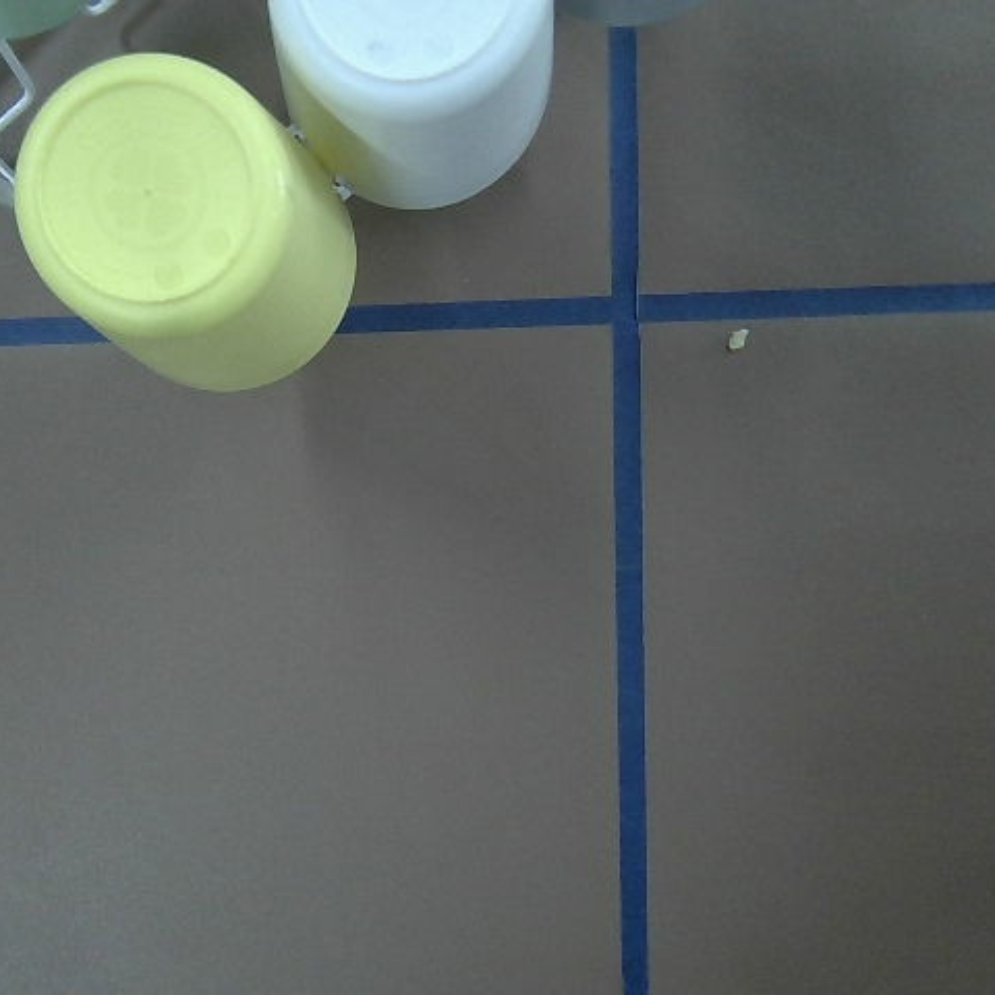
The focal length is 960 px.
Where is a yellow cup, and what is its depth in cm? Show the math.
Pixel: (179, 218)
Edges: (92, 323), (279, 123)
Span in pixels = √((279 − 92)² + (323 − 123)²) = 274 px
Actual span ≈ 5.6 cm
Distance = focal length × actual span / span in pixels = 960 × 5.6 / 274 = 19.6 cm
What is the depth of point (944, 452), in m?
0.343
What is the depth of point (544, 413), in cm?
34.9
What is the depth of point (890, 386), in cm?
34.2
